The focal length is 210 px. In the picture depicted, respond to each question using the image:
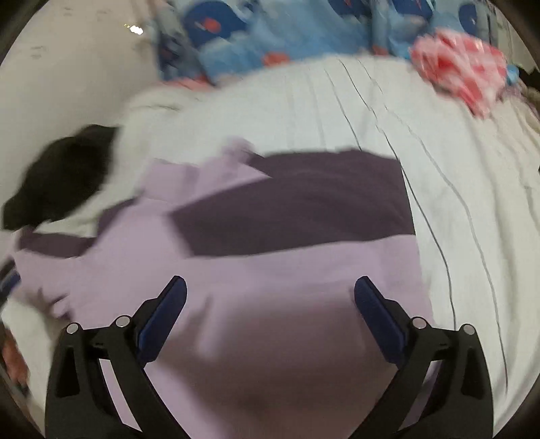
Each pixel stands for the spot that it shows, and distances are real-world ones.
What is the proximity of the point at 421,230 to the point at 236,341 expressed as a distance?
0.201m

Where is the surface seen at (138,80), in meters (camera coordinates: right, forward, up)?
(-0.681, 0.733, 0.729)

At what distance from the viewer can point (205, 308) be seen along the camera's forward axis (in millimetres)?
140

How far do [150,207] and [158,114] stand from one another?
0.502 meters

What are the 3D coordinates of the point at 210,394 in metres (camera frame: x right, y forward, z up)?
(-0.039, 0.096, -0.113)

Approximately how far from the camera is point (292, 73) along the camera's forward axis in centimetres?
50.0

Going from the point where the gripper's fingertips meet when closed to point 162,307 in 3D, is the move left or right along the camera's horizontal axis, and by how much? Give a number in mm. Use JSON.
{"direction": "left", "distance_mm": 51}

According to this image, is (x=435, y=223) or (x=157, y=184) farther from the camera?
(x=157, y=184)

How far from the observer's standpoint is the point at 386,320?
0.073m

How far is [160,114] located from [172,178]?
47.6cm

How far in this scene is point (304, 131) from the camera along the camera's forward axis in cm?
34.0

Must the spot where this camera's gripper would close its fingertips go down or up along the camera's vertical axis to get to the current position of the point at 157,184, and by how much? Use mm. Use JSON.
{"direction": "up", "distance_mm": 90}

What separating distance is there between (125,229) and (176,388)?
8.57 inches

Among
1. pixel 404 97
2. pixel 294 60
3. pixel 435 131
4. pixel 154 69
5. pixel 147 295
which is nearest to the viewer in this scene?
pixel 147 295

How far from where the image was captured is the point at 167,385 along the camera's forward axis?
10.3 centimetres

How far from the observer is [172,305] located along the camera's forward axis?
93mm

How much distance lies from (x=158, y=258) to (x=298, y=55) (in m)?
0.737

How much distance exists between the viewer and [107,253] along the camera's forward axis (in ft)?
0.714

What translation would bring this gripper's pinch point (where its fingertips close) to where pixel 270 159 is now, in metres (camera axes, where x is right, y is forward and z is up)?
(0.000, 0.121, 0.112)

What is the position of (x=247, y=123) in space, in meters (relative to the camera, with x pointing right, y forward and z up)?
(-0.048, 0.414, 0.209)

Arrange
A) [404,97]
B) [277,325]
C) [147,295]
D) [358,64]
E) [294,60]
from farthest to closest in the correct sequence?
[294,60] > [358,64] > [404,97] > [147,295] > [277,325]

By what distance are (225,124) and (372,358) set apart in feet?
1.606

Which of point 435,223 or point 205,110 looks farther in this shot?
point 205,110

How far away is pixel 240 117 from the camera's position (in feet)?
1.441

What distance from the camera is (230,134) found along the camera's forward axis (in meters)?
0.410

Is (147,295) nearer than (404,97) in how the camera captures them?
Yes

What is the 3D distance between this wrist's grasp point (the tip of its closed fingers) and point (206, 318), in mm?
58
